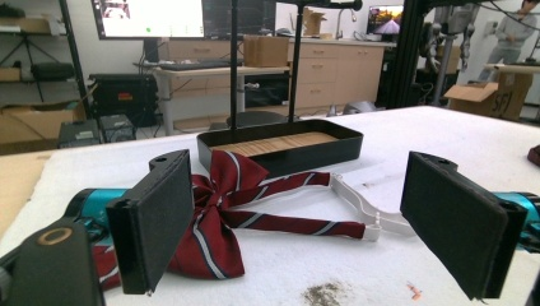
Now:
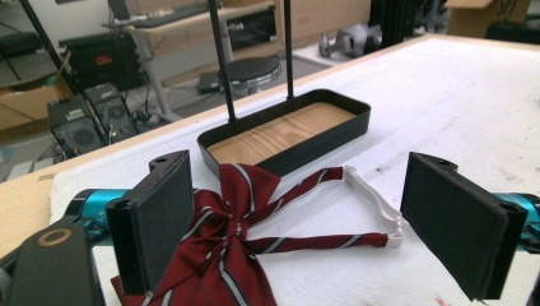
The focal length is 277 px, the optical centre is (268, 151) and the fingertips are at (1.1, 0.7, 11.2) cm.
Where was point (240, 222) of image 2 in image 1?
[221, 196]
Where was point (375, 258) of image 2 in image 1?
[350, 247]
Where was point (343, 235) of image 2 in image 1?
[320, 220]
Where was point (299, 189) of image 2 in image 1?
[285, 183]
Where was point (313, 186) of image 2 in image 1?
[299, 186]
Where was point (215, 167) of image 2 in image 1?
[209, 159]
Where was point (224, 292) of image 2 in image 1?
[194, 247]
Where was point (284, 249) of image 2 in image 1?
[261, 226]
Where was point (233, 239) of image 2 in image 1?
[212, 208]
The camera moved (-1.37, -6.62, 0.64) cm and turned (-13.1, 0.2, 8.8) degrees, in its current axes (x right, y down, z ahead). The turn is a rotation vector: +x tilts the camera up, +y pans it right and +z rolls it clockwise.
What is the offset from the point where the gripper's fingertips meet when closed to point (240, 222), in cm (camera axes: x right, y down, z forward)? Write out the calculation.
Same point in image 1: (221, 196)
Lens distortion: small
Without the rotation = (221, 196) rotated by (13.1, -0.2, -8.8) degrees = (223, 139)
Parallax in y = 139 - 222 = -83 px
Pixels from centre = 139 - 151 = -12 px
Depth = (focal length · move down - pixels from centre · move ahead) / parallax = (277 · (-6.62) - (-12) · 0.64) / (-83) = (-1833.74 - (-7.68)) / (-83) = -1826.06 / (-83) = 22.0 cm
Right of the camera = (x - centre x) · depth / focal length = (240 - 268) · 22.0 / 277 = -2.2 cm
Down from the camera = (y - centre y) · depth / focal length = (222 - 151) · 22.0 / 277 = 5.6 cm
From the fingertips = (right, down, depth) - fingertips = (-2.2, 5.6, 22.0) - (1.1, 0.7, 11.2) = (-3.3, 4.9, 10.8) cm
Between the fingers? no
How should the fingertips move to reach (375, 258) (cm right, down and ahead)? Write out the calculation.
Same point in image 1: (350, 247)
Lens distortion: small
Without the rotation = (350, 247) rotated by (13.1, -0.2, -8.8) degrees = (354, 168)
Parallax in y = 168 - 258 = -90 px
Pixels from centre = 168 - 151 = 17 px
Depth = (focal length · move down - pixels from centre · move ahead) / parallax = (277 · (-6.62) - 17 · 0.64) / (-90) = (-1833.74 - 10.88) / (-90) = -1844.62 / (-90) = 20.5 cm
Right of the camera = (x - centre x) · depth / focal length = (375 - 268) · 20.5 / 277 = 7.9 cm
Down from the camera = (y - centre y) · depth / focal length = (258 - 151) · 20.5 / 277 = 7.9 cm
From the fingertips = (right, down, depth) - fingertips = (7.9, 7.9, 20.5) - (1.1, 0.7, 11.2) = (6.8, 7.2, 9.3) cm
Between the fingers? no
